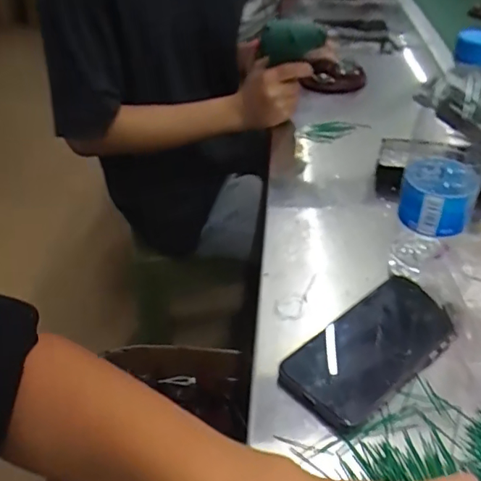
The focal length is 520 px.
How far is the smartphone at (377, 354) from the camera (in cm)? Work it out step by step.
Edges: (307, 407), (429, 296)
Actual size across the line of sight ≈ 13.8 cm
Size in pixels = √((429 - 307)² + (407 - 296)²) = 165 px
Distance from the camera = focal length × actual size / size in pixels = 520 × 13.8 / 165 = 43.5 cm
